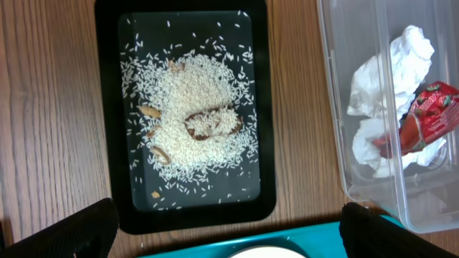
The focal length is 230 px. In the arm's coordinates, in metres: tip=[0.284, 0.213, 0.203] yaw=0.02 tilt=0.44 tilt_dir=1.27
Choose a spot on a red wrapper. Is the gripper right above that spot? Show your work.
Red wrapper: pixel (432, 118)
Spot straight below the gripper: (205, 149)
Error right in the picture: about 0.296 m
Error up in the picture: about 0.043 m
Picture right, in the arm's axes = (cos(yaw), sin(yaw)) = (cos(0.02), sin(0.02)) = (1.000, 0.020)
Picture up, in the arm's axes = (-sin(yaw), cos(yaw)) = (-0.020, 1.000)
Move = error right * picture right + error up * picture up = 0.296 * (1.000, 0.020) + 0.043 * (-0.020, 1.000) = (0.295, 0.049) m
Target = tip + move = (0.284, 0.213) + (0.295, 0.049) = (0.579, 0.262) m
Length of the move = sqrt(0.295^2 + 0.049^2) = 0.299 m
Lined up (within 0.02 m)? 0.299 >= 0.02, so no
